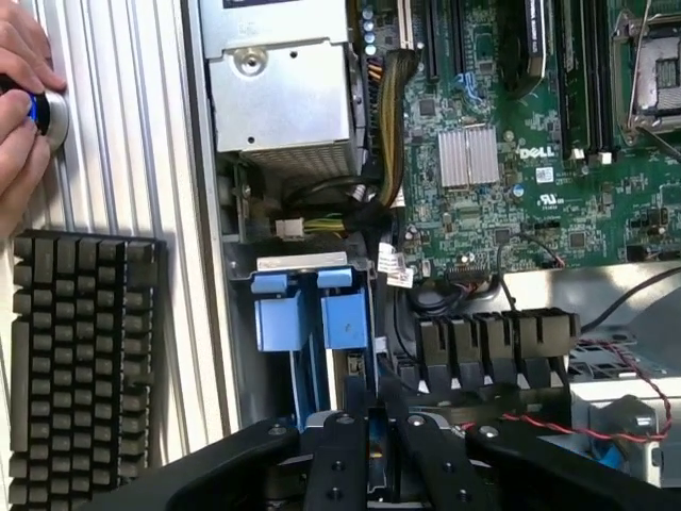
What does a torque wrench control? How tightly a fastener is turned
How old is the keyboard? The photo can't show how old the keyboard is.
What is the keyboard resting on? It's on a pale, ridged surface that looks like metal.
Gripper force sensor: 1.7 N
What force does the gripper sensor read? 1.7 N
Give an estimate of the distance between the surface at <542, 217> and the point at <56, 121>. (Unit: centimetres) 42 centimetres.
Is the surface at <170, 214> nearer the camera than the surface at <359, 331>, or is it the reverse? The surface at <359, 331>.
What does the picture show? A black gripper hangs over an open computer with a green circuit board, cables and blue plastic parts, with a dark keyboard and someone's hands at the left.
